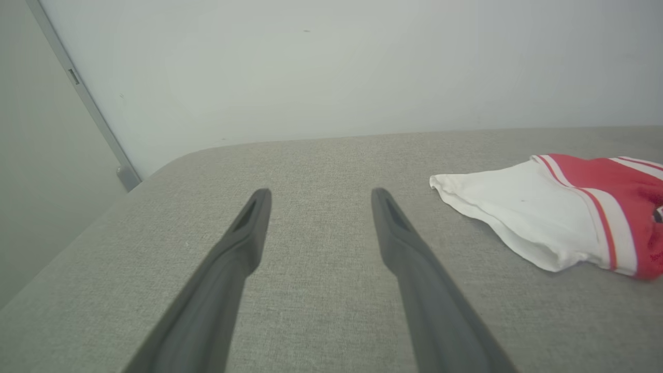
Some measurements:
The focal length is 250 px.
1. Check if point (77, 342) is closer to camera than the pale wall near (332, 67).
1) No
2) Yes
2)
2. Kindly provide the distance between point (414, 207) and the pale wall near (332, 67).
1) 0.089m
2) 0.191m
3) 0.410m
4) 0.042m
3)
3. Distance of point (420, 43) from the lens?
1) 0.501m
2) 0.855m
1)
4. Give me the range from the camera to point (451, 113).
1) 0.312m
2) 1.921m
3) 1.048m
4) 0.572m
4)
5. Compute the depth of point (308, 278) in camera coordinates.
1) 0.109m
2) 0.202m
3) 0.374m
2)
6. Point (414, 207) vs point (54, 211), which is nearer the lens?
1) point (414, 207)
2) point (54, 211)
1)
